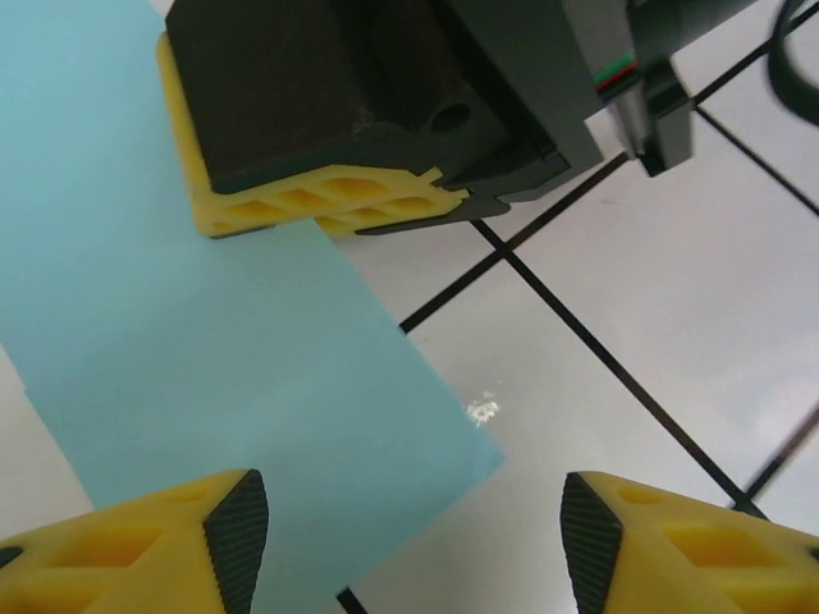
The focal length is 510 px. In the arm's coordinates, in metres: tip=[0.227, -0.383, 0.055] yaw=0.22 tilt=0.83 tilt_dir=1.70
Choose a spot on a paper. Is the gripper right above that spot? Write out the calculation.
Paper: at (177, 354)
Going straight down, the gripper lands at: (396, 497)
Gap right in the picture ≈ -0.064 m
Gap up in the picture ≈ 0.039 m
Picture right, in the arm's axes = (cos(yaw), sin(yaw)) = (cos(0.22), sin(0.22)) = (0.976, 0.218)
Picture up, in the arm's axes = (-sin(yaw), cos(yaw)) = (-0.218, 0.976)
Move = gap right * picture right + gap up * picture up = -0.064 * (0.976, 0.218) + 0.039 * (-0.218, 0.976) = (-0.071, 0.024) m
Goal = tip + move = (0.227, -0.383) + (-0.071, 0.024) = (0.156, -0.359) m
Distance to move = sqrt((-0.071)^2 + 0.024^2) = 0.075 m
Lined up (within 0.02 m)? 0.075 >= 0.02, so no
